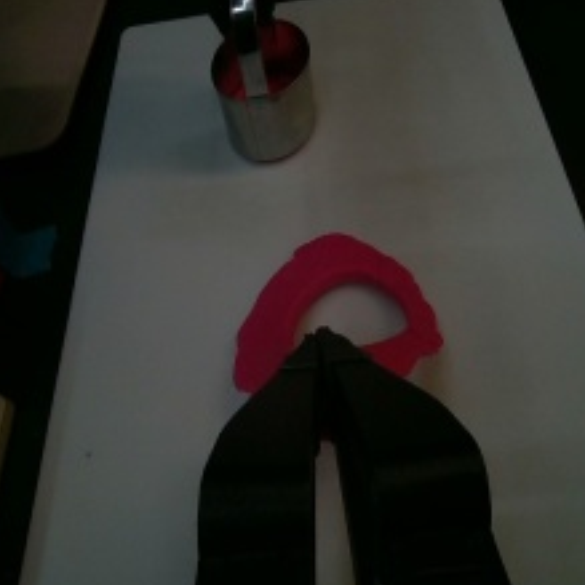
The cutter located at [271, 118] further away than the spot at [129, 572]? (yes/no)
yes

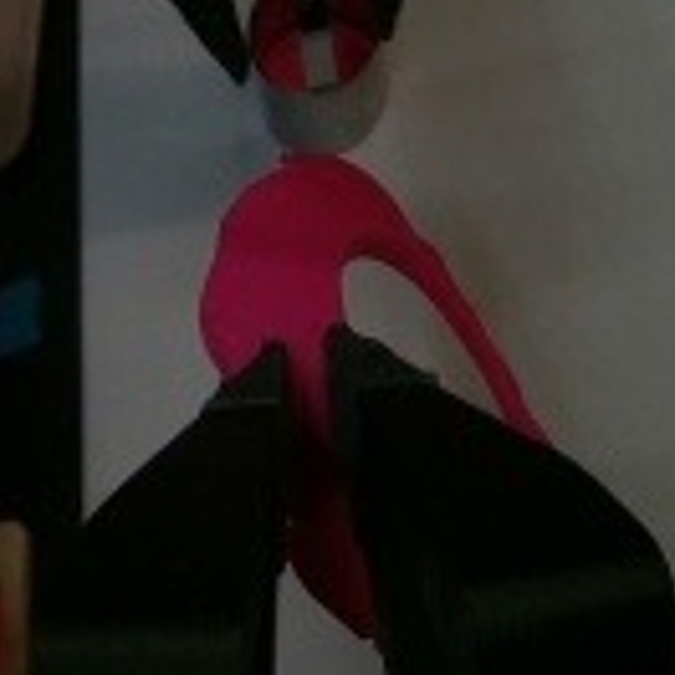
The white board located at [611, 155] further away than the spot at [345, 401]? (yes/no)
yes

